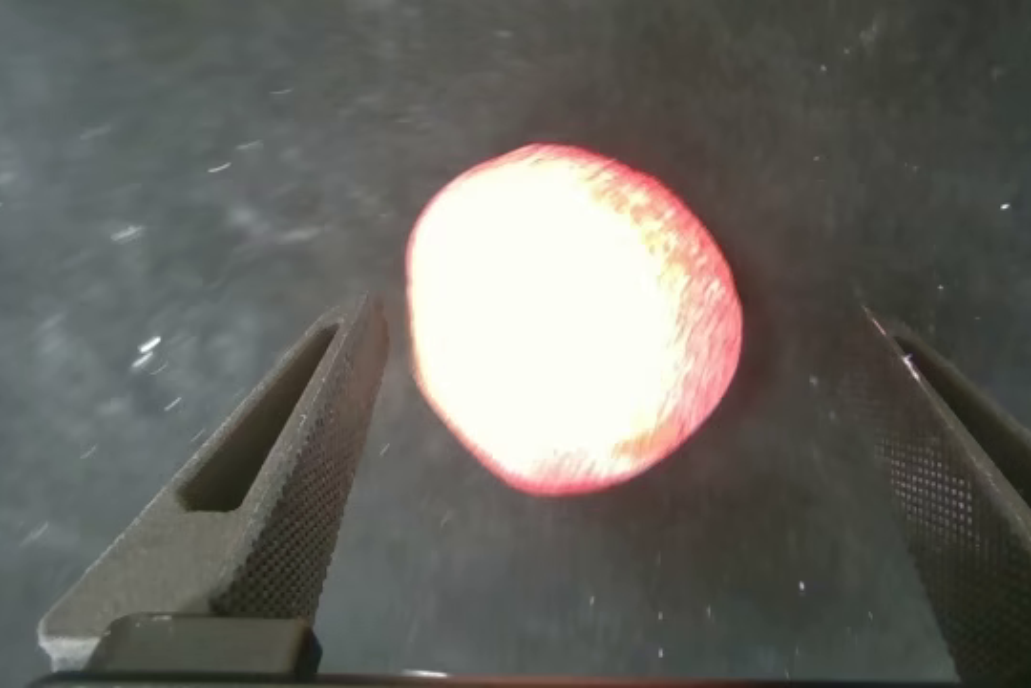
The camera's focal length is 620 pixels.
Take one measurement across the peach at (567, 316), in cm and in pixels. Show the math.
True size ≈ 6.6 cm
Edge pixels: (452, 182), (678, 446)
Apparent size = √((678 − 452)² + (446 − 182)²) = 348 px
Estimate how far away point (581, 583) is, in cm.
20.7
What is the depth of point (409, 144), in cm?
15.2
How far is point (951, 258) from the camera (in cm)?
15.6
